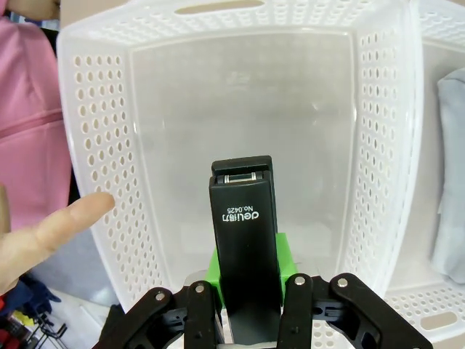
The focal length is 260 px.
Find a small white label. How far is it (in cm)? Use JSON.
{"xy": [243, 214], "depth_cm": 11.2}
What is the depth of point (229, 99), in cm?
20.0
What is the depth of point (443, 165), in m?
0.187
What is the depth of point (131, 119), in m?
0.211
